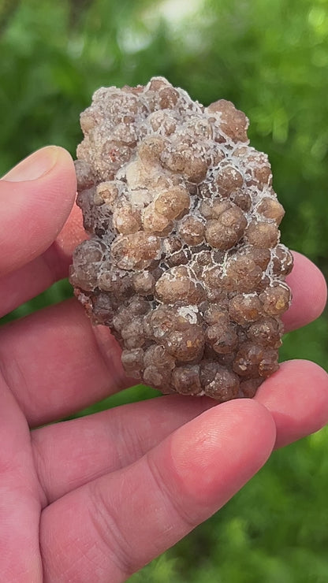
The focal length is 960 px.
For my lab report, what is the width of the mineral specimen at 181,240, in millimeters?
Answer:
approx. 53 mm
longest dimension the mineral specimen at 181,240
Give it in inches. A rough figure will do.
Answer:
approx. 3 in
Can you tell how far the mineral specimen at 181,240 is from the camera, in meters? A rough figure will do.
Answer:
approx. 0.23 m
